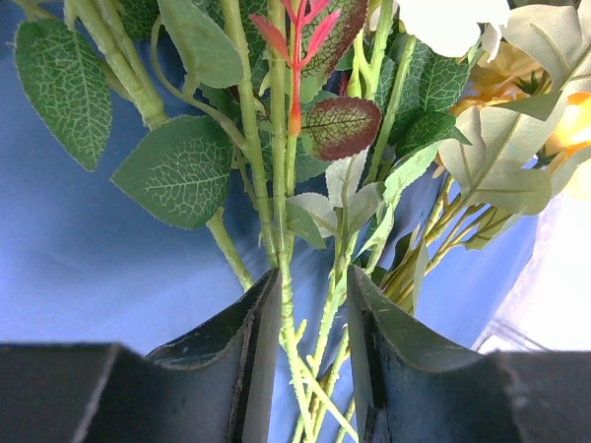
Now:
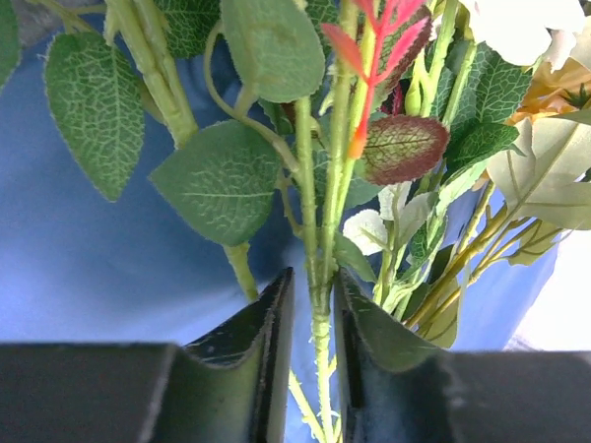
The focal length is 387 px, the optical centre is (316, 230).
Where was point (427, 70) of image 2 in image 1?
[368, 61]
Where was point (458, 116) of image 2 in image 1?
[403, 105]
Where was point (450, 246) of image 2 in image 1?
[411, 233]
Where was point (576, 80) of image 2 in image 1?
[527, 68]
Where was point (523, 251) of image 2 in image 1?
[478, 236]
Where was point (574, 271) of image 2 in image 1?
[555, 255]
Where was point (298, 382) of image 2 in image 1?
hidden
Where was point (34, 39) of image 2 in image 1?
out of view
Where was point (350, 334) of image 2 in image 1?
on the gripper
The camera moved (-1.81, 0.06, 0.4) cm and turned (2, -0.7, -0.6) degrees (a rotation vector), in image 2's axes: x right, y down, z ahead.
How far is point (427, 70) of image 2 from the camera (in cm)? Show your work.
Same point in image 1: (368, 61)
Lens distortion: small
With the camera's turn undone = (368, 61) rotated by (-2, 0.7, 0.6) degrees = (374, 77)
Shift in x = 374 - 427 = -53 px
Pixels from centre = 374 - 316 = 58 px
Depth = (focal length · move right - pixels from centre · move ahead) / shift = (387 · (-1.81) - 58 · 0.4) / (-53) = (-700.47 - 23.2) / (-53) = -723.67 / (-53) = 13.7 cm
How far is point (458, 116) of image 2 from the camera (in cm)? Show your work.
Same point in image 1: (403, 105)
Lens distortion: small
With the camera's turn undone = (403, 105) rotated by (-2, 0.7, 0.6) degrees = (408, 120)
Shift in x = 408 - 458 = -50 px
Pixels from centre = 408 - 316 = 92 px
Depth = (focal length · move right - pixels from centre · move ahead) / shift = (387 · (-1.81) - 92 · 0.4) / (-50) = (-700.47 - 36.8) / (-50) = -737.27 / (-50) = 14.7 cm
